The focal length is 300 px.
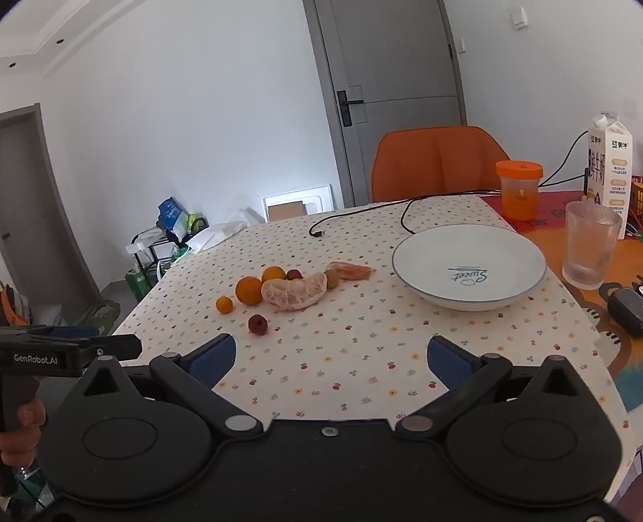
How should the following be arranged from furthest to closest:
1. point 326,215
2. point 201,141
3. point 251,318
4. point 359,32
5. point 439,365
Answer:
point 201,141
point 359,32
point 326,215
point 251,318
point 439,365

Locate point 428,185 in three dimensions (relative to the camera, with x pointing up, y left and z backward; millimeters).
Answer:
(249, -307, -883)

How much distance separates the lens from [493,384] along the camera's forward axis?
67 mm

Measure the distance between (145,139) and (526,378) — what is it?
244.7 centimetres

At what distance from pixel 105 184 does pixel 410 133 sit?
2431 millimetres

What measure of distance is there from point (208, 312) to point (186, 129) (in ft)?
6.142

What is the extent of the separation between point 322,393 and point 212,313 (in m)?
0.237

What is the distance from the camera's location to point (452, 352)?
0.105 metres

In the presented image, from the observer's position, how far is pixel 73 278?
6.588 ft

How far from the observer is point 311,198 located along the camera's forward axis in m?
1.945

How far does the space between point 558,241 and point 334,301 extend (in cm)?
40.3

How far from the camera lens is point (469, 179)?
2.809 ft

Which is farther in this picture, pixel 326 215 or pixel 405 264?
pixel 326 215

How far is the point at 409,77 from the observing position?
5.084 ft

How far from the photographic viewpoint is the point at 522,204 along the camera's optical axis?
0.491m

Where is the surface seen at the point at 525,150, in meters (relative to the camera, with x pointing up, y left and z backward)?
(0.511, -0.871, -1.059)

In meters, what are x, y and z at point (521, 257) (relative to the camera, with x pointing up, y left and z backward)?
(0.011, -0.262, -0.352)

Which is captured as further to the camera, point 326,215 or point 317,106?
point 317,106

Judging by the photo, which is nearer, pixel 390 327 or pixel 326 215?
pixel 390 327

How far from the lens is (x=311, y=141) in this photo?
5.912 ft

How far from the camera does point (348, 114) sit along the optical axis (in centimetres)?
168.9

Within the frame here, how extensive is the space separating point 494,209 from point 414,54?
1504 mm

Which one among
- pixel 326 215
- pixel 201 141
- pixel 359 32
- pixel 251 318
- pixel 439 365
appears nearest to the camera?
pixel 439 365
